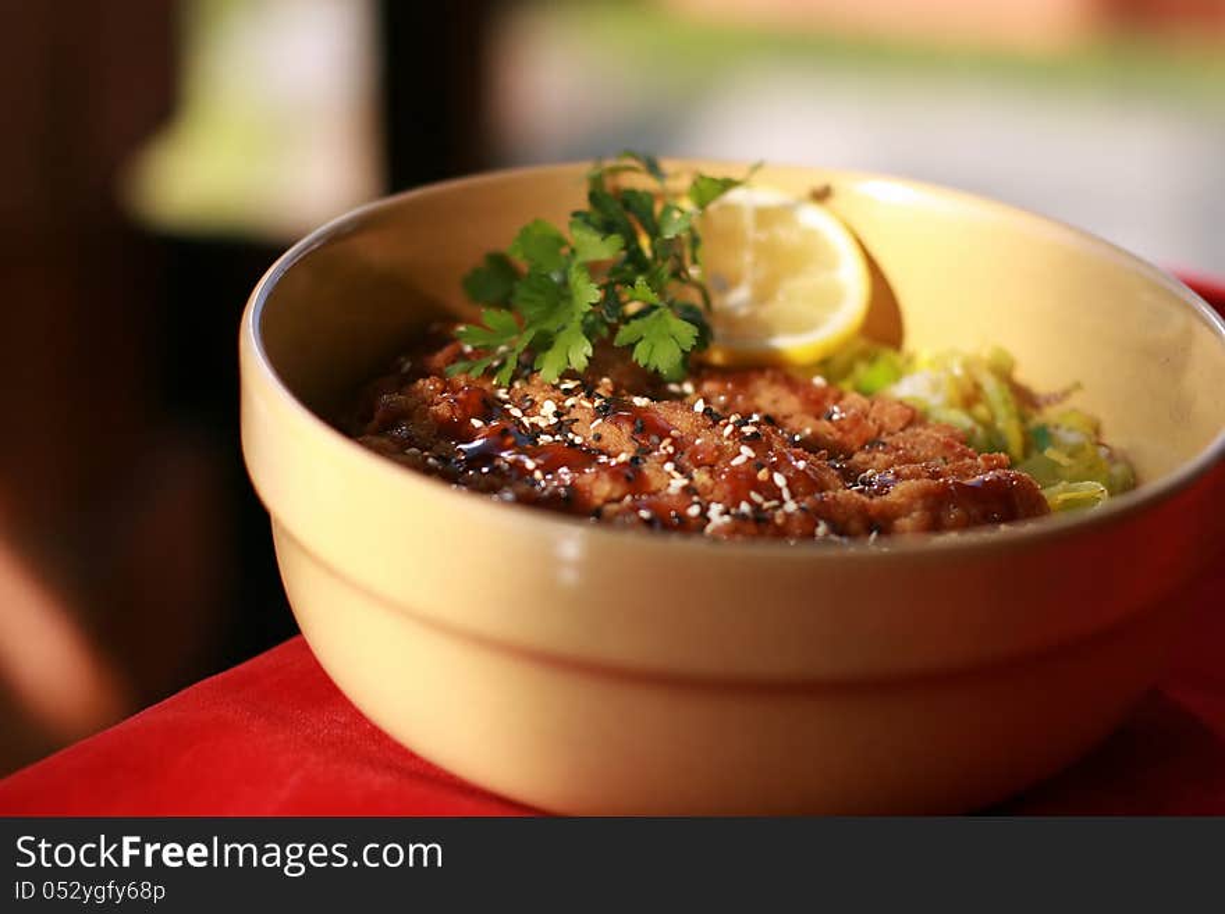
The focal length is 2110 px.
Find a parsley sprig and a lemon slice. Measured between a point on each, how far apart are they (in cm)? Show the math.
Parsley sprig: at (597, 280), depth ~ 41.3 cm
Lemon slice: at (780, 278), depth ~ 42.5 cm
Difference in the image plane ~ 3.7 cm
Depth difference = 42.5 - 41.3 = 1.2 cm
Distance = sqrt(difference in the image plane**2 + depth difference**2) = sqrt(3.7**2 + 1.2**2) = 3.9 cm
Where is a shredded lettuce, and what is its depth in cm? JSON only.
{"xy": [991, 416], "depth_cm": 39.4}
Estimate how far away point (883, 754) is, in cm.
29.6
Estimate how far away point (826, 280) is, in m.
0.417
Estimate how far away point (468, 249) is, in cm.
40.7
